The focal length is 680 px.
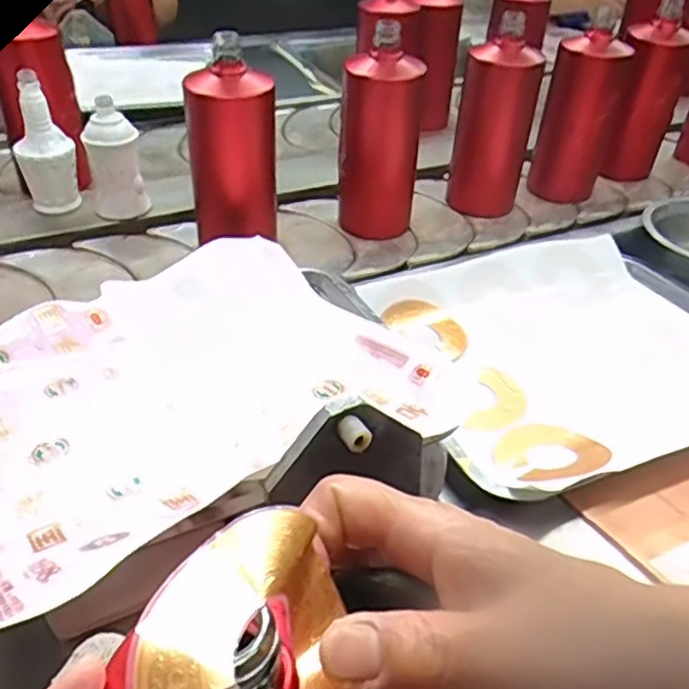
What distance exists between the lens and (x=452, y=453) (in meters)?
0.496

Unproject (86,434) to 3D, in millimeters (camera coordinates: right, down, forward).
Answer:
(-179, 62, 468)

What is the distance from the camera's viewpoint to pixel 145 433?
47.3 cm

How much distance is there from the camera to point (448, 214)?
816mm

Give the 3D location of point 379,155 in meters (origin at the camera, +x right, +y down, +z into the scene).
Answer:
(0.037, -0.199, 0.710)

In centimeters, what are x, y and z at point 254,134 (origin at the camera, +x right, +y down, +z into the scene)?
(-8.4, -19.5, 62.9)

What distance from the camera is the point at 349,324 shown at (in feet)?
1.845

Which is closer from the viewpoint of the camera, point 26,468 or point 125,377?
point 26,468

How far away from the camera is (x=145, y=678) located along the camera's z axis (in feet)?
0.528

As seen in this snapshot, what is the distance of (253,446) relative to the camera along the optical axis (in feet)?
1.509

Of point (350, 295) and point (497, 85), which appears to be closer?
point (350, 295)

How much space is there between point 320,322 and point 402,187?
0.778 ft

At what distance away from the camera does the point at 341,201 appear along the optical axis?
776mm

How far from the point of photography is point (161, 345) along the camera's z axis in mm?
547

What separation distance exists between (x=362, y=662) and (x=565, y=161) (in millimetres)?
792

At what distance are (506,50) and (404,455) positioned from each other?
21.39 inches

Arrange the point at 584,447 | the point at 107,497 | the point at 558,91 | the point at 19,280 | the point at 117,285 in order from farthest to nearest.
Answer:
1. the point at 558,91
2. the point at 19,280
3. the point at 117,285
4. the point at 584,447
5. the point at 107,497

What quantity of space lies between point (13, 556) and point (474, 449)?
0.314 metres

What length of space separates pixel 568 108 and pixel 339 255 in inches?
12.96

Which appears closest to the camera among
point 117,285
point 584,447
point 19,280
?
point 584,447

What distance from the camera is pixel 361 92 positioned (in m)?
0.672

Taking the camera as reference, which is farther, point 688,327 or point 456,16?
point 456,16

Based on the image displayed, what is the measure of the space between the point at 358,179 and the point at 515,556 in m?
0.589
